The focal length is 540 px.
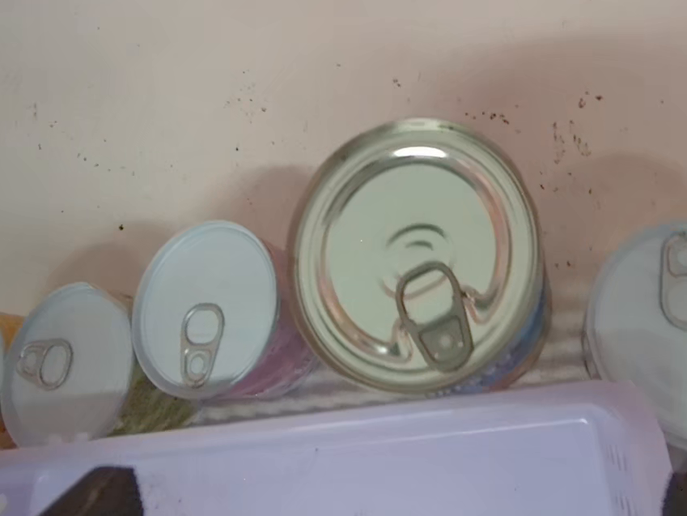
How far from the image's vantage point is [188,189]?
36.0 centimetres

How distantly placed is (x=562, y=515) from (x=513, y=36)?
232 millimetres

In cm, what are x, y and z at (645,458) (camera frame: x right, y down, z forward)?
(9.2, 5.6, 16.2)

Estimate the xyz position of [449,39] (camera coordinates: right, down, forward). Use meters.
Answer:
(0.065, -0.124, 0.312)

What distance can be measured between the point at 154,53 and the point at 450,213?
0.307 m

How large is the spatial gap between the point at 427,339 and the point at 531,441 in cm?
11.2

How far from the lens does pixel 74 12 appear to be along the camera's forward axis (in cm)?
44.4

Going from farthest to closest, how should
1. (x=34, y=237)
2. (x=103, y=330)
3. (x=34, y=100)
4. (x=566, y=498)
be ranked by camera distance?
(x=34, y=100) > (x=34, y=237) > (x=103, y=330) > (x=566, y=498)

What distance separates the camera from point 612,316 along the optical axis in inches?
7.66

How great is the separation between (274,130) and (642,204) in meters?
0.219

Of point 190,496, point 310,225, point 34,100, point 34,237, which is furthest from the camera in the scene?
point 34,100

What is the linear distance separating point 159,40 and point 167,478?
0.273 meters

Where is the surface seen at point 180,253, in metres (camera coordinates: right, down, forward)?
(-0.077, -0.004, 0.276)

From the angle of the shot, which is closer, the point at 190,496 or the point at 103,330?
the point at 103,330

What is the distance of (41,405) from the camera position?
0.945ft

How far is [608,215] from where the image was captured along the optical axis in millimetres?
257

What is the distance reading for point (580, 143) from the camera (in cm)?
26.9

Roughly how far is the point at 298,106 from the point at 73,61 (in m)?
0.204

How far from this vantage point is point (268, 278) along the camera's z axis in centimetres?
25.4

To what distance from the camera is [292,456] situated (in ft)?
0.965

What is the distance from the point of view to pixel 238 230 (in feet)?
0.870

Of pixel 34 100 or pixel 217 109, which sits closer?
pixel 217 109

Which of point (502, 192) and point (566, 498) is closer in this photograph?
point (502, 192)
